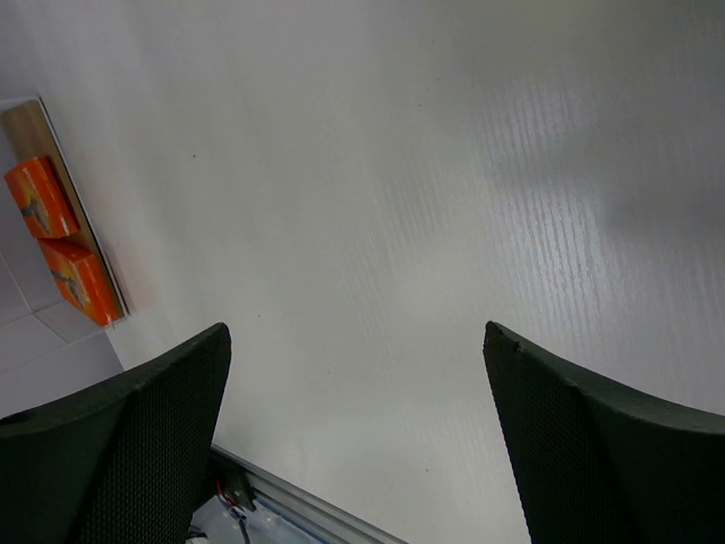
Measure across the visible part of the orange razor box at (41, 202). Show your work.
Physical size ≈ 9.6 cm
Edge pixels: (24, 162), (56, 237)
Size in pixels = √((56 − 24)² + (237 − 162)²) = 82 px
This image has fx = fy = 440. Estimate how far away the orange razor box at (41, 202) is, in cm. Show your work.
Depth = focal length × physical size ÷ size in pixels = 440 × 9.6 ÷ 82 = 51.5 cm
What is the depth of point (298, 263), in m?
0.304
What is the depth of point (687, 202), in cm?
14.5
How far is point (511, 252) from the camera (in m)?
0.195
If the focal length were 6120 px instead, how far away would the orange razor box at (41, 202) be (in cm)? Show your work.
Depth = focal length × physical size ÷ size in pixels = 6120 × 9.6 ÷ 82 = 716.5 cm
